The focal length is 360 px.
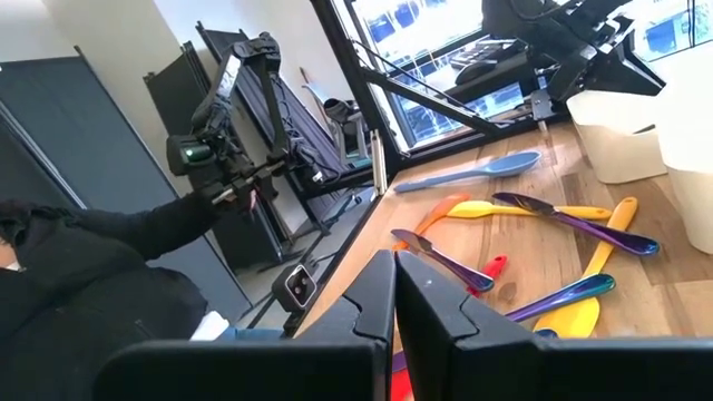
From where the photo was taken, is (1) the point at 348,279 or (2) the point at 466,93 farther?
(2) the point at 466,93

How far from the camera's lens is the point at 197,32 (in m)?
3.227

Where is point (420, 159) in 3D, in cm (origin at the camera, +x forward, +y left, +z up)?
(80.7, -12.6, 9.2)

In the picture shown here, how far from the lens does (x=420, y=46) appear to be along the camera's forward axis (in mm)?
3420

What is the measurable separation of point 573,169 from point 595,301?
0.257 metres

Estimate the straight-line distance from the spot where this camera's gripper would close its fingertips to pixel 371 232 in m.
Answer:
0.494

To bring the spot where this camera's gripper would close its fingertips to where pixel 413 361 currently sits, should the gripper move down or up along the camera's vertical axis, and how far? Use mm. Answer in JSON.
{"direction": "down", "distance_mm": 18}

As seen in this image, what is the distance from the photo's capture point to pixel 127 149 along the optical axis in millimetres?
2245

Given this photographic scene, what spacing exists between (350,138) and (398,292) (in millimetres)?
3030

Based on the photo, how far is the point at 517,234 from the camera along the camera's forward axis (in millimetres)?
415

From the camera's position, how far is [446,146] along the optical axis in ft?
2.566

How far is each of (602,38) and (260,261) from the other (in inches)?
126.11

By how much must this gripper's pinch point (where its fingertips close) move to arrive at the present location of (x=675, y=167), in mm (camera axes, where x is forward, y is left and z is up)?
(154, -218, 43)

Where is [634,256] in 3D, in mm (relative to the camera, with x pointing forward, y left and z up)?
(311, -235, -48)

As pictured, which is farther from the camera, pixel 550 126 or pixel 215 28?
pixel 215 28

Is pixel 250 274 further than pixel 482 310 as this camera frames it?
Yes

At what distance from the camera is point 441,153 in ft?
2.561

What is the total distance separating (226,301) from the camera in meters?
2.531

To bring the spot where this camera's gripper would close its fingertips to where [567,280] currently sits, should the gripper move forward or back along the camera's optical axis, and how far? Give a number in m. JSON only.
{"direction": "forward", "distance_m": 0.212}

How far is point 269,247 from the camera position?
3.254 metres

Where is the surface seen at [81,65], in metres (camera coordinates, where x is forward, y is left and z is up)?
(2.188, 1.724, 0.831)

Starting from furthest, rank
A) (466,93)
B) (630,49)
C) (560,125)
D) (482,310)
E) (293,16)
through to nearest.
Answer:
(293,16), (466,93), (560,125), (630,49), (482,310)

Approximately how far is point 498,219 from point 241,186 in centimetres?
44.0

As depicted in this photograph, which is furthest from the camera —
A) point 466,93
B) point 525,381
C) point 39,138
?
point 39,138

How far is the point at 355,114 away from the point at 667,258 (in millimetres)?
2748

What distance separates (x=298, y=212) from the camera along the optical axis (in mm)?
3624

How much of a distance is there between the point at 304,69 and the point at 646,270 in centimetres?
392.2
